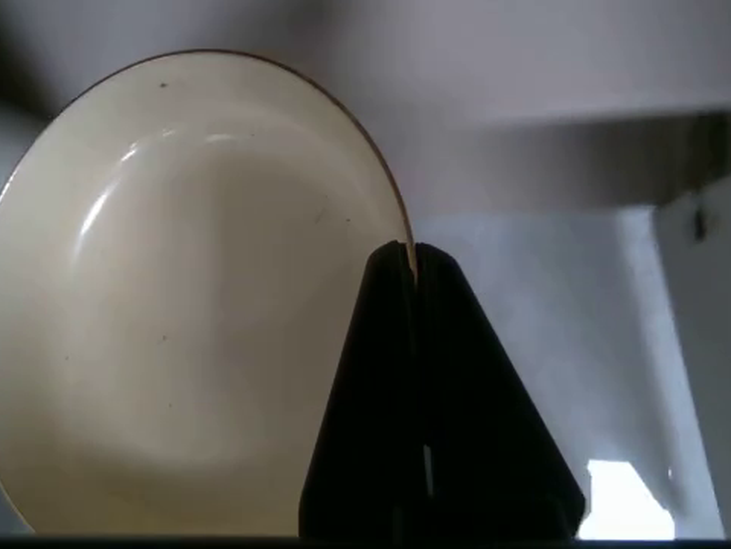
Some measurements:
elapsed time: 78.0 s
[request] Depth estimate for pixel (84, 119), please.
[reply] About 16 cm
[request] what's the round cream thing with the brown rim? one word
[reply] bowl
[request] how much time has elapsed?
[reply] 78.0 s
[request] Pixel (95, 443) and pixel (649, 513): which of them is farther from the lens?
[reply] Pixel (649, 513)
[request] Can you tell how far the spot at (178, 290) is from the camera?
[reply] About 18 cm
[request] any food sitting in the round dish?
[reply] no, it's empty
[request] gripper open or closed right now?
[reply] closed on the rim
